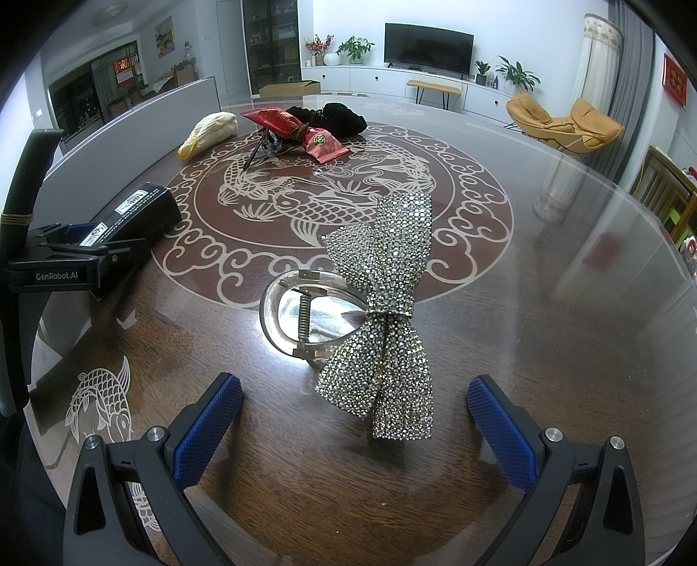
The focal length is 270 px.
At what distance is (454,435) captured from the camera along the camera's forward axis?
4.01 inches

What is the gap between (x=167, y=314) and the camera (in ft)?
0.453

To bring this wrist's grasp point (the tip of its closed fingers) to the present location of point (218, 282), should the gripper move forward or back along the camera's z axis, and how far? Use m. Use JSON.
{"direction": "forward", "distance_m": 0.023}

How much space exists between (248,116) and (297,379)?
27.7 cm

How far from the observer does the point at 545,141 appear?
3.900 feet

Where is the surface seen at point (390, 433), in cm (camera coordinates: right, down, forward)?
(1.2, 4.2, 7.5)

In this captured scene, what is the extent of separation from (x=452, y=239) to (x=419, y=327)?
7.8cm

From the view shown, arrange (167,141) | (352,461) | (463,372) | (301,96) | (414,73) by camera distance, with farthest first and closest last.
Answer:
(414,73) > (301,96) > (167,141) > (463,372) > (352,461)

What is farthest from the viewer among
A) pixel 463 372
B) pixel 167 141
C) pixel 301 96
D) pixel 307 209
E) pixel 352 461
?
pixel 301 96

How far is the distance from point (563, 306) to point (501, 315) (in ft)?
0.191

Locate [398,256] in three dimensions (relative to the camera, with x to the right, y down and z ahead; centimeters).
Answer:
(1.6, -1.5, 9.1)

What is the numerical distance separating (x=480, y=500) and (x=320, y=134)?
311mm

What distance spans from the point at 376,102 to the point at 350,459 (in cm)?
56.1

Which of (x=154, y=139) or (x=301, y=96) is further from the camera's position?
(x=301, y=96)

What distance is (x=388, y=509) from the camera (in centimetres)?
8.4

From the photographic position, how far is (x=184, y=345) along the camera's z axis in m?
0.126

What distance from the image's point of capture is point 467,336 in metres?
0.131

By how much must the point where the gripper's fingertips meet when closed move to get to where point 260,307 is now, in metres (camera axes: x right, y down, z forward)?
(-0.052, -0.032, 0.013)

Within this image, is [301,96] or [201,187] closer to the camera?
[201,187]

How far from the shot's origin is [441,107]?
203.7 cm

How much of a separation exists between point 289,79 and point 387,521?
365.1cm

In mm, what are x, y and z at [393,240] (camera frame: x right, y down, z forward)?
(14, -21, 94)

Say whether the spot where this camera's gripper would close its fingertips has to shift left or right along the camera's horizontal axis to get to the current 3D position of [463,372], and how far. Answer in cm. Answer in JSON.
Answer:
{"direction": "right", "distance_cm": 5.2}

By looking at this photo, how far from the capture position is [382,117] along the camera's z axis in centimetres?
34.9

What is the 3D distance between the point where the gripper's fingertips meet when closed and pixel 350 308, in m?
0.034

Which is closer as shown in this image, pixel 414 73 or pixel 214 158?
pixel 214 158

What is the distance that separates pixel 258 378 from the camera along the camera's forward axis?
11.8 cm
